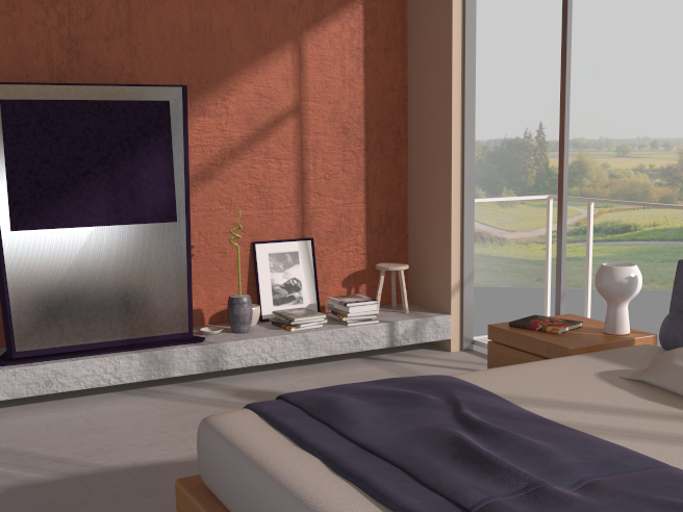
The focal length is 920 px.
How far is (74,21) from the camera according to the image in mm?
5713

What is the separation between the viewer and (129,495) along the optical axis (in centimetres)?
402

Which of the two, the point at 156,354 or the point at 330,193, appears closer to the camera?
the point at 156,354

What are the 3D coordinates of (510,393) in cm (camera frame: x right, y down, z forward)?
(64, 52, 347)

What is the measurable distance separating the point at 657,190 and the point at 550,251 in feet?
54.5

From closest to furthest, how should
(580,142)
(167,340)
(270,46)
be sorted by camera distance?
(167,340), (270,46), (580,142)

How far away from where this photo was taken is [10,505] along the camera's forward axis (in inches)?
155

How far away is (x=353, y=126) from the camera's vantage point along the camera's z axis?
21.9 feet

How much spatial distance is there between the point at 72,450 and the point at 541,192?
19439 mm

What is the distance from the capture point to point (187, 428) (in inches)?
195

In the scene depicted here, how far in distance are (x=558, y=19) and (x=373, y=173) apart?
1701 centimetres

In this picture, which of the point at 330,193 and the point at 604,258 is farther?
the point at 604,258

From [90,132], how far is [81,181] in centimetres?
29

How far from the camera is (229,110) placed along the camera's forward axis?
6225mm

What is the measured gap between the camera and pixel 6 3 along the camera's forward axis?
5.53 meters

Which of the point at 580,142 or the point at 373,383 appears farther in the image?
the point at 580,142

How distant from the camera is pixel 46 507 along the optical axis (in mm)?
3910

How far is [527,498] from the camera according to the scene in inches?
93.8

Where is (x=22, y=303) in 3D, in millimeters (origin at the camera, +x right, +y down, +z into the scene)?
(-1815, 271, 5289)

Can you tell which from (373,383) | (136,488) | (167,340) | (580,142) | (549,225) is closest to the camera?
(373,383)

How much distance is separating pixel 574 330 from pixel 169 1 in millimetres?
3313

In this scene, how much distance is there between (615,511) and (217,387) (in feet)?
12.3

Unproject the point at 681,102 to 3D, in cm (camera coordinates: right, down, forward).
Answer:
(807, -364, 2188)
